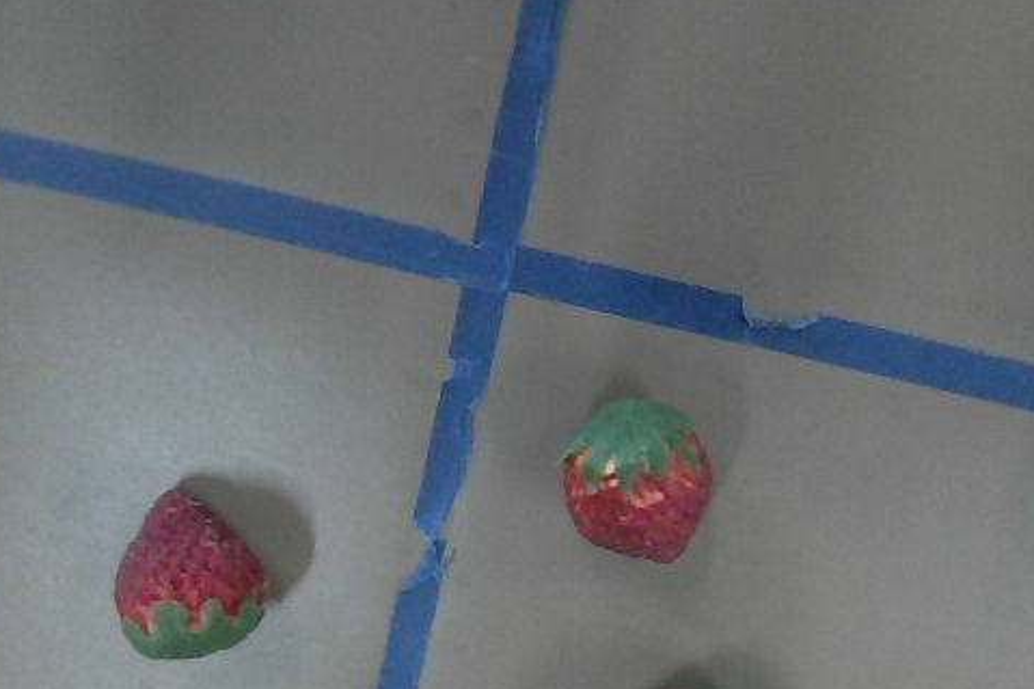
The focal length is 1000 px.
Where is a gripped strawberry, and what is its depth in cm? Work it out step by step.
Pixel: (188, 584)
Edge pixels: (130, 639), (235, 534)
Size in pixels = √((235 - 130)² + (639 - 534)²) = 148 px
Physical size ≈ 3.0 cm
Distance = focal length × physical size / size in pixels = 1000 × 3.0 / 148 = 20.3 cm
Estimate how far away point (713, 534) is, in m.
0.23
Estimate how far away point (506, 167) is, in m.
0.20
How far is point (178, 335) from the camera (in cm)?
21.6
